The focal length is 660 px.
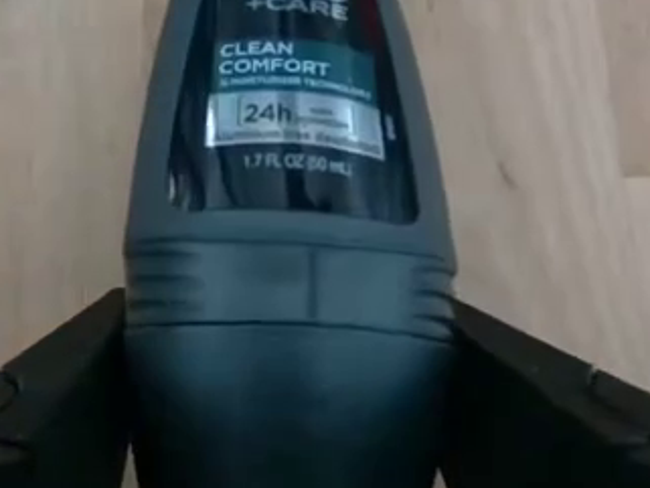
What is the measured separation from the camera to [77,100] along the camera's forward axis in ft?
0.39

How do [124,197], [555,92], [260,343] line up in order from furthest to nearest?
[555,92] → [124,197] → [260,343]

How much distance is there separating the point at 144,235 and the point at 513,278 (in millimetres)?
75

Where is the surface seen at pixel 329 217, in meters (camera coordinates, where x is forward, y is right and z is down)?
(0.081, 0.000, -0.003)

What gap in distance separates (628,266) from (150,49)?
0.328 feet

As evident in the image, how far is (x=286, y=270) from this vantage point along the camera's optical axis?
7.8 centimetres

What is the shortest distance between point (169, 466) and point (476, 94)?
0.306 ft

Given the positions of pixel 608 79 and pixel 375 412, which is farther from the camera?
pixel 608 79

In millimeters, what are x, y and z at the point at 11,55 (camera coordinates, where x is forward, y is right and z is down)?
(118, -61, -37)

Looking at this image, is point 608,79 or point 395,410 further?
point 608,79

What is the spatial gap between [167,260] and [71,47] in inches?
2.57

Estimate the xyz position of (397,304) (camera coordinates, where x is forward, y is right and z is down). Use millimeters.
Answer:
(83, 8, 7)

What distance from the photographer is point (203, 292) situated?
78 millimetres

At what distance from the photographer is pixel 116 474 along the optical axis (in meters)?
0.09

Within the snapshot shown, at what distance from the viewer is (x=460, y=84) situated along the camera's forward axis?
13.5 cm

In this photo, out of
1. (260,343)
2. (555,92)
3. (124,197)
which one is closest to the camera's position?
(260,343)

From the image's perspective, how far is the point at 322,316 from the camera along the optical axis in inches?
3.09

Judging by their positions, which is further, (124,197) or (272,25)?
(124,197)

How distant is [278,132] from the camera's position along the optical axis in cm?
8.3

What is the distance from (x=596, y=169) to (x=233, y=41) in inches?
3.21

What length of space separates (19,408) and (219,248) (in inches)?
1.13

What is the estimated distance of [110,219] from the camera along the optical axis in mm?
117

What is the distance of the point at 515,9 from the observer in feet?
0.46
